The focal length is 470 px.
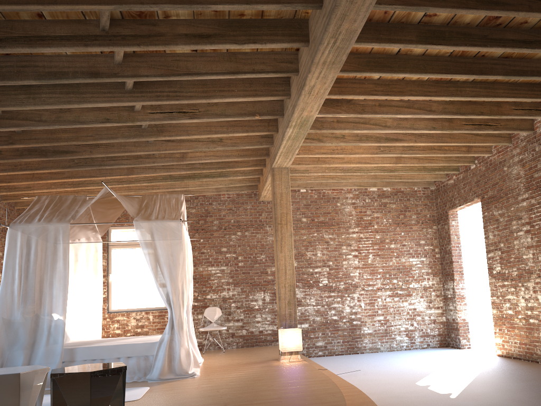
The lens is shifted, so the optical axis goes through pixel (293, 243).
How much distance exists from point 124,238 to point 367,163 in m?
5.23

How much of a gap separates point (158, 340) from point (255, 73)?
12.2ft

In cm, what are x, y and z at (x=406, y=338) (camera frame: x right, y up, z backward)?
(252, -211, -1038)

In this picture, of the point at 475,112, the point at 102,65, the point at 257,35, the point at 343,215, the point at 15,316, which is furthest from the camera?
the point at 343,215

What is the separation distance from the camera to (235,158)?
783cm

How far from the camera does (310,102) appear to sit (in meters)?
5.24

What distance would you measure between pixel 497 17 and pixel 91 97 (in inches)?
173

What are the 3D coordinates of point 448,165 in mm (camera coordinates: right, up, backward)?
(3030, 1534, -9156)

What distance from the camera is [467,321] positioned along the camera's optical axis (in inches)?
396

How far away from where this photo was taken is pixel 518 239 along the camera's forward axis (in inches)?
314

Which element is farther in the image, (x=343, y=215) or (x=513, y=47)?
(x=343, y=215)

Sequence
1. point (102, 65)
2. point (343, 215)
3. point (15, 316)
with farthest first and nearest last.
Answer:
point (343, 215) > point (15, 316) > point (102, 65)

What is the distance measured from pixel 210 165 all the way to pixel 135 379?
3.96 m

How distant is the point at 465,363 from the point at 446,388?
2.19 m

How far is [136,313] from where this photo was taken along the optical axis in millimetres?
9540

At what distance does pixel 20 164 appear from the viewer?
7270 millimetres

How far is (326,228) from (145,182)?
13.1 ft

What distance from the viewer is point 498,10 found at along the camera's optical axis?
4.18m

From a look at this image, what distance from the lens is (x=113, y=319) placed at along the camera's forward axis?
9.45 metres

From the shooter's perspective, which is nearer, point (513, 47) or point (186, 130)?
point (513, 47)

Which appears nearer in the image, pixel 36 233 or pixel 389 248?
pixel 36 233

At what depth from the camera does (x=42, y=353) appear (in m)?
5.86

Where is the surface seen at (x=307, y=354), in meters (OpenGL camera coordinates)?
(0.30, -2.39, -9.99)
